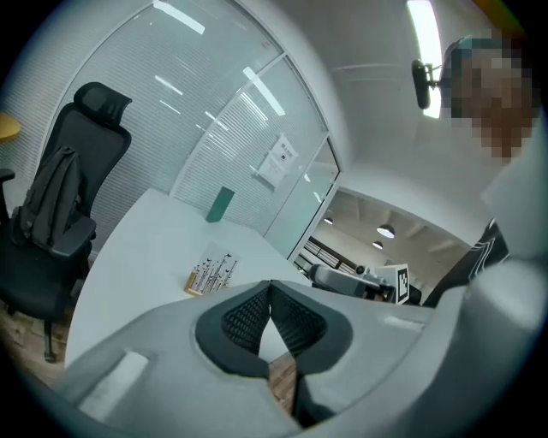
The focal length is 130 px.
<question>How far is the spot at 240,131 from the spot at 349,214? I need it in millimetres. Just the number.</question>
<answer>4979</answer>
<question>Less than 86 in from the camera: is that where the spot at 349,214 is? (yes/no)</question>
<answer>no</answer>
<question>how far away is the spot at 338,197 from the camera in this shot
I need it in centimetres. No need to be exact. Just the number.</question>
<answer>444</answer>
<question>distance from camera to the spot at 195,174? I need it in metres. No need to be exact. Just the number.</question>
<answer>0.84</answer>
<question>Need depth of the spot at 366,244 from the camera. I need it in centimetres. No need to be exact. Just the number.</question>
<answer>423</answer>
